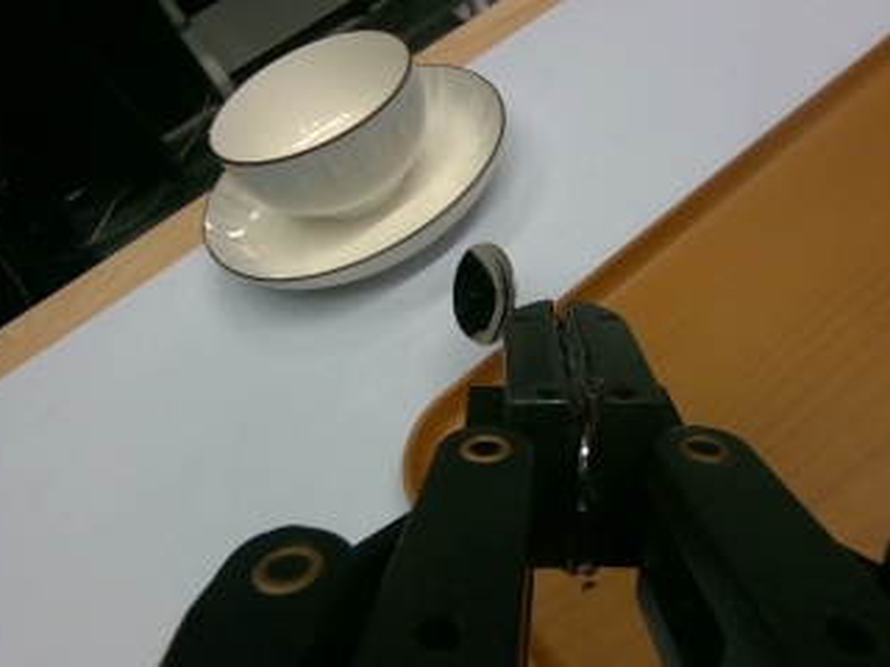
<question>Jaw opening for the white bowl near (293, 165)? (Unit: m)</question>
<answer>I'd say 0.099 meters.</answer>
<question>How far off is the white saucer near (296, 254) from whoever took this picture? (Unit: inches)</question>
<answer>It's 13.1 inches away.</answer>
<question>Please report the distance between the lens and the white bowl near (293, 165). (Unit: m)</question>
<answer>Around 0.277 meters.</answer>
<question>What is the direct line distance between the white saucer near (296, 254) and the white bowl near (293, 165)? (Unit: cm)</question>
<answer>~6.7 centimeters</answer>
